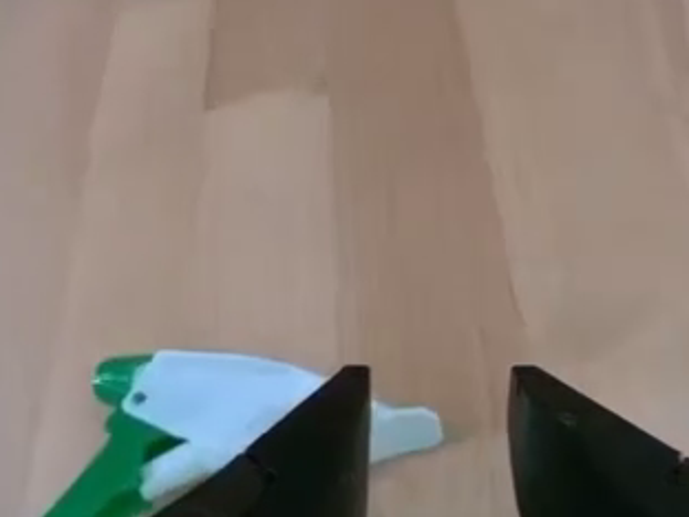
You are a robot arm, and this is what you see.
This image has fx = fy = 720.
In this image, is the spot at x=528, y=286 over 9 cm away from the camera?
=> Yes
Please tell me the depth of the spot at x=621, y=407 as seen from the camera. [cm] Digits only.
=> 15.6
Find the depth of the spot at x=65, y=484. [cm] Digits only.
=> 19.7
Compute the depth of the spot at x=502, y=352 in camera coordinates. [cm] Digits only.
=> 17.2
